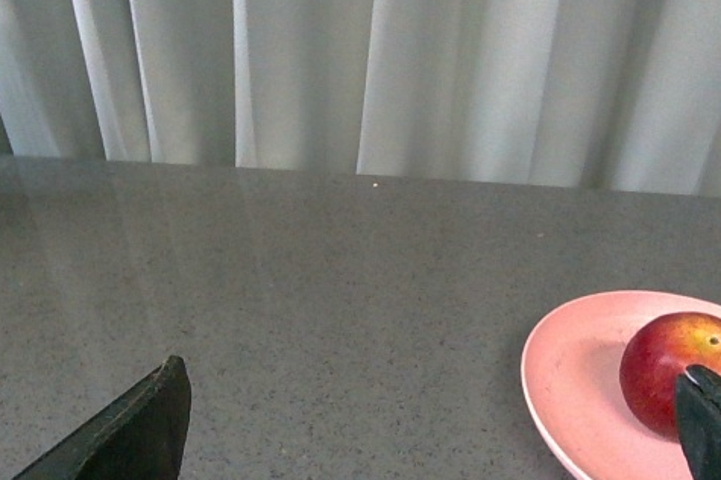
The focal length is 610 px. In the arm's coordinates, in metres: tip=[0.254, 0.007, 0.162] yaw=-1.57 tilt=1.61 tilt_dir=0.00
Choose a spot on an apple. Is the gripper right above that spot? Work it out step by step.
Apple: pixel (673, 342)
Spot straight below the gripper: below the image
Error right in the image ≈ 0.180 m
Error up in the image ≈ 0.218 m
Image right, in the arm's axes = (cos(yaw), sin(yaw)) = (cos(-1.57), sin(-1.57)) = (0.001, -1.000)
Image up, in the arm's axes = (-sin(yaw), cos(yaw)) = (1.000, 0.001)
Move = error right × image right + error up × image up = 0.180 × (0.001, -1.000) + 0.218 × (1.000, 0.001) = (0.218, -0.180) m
Target = tip + move = (0.254, 0.007) + (0.218, -0.180) = (0.472, -0.173) m
Distance to move = √(0.218² + (-0.180)²) = 0.283 m
Lined up (within 0.02 m)? 0.283 ≥ 0.02, so no
